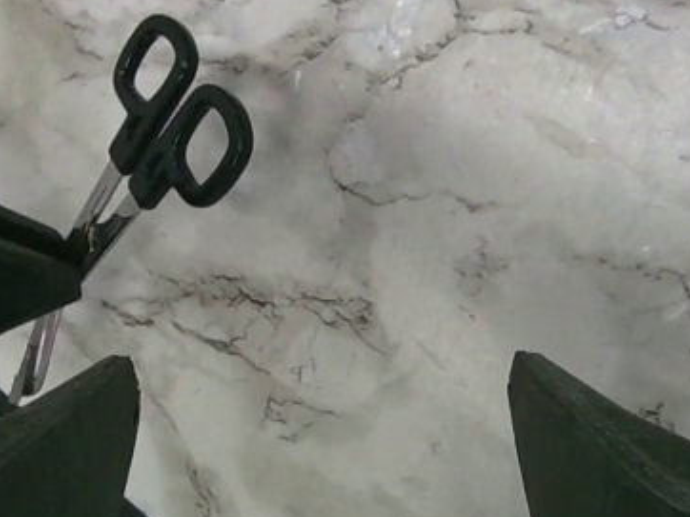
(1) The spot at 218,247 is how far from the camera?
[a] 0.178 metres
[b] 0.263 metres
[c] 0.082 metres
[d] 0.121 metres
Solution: b
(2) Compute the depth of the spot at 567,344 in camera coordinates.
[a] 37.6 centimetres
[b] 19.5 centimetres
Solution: b
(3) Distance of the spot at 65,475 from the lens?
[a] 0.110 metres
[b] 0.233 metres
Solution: a
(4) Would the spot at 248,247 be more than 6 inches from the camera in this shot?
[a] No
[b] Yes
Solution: b
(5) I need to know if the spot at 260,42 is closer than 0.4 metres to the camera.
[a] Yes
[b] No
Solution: a
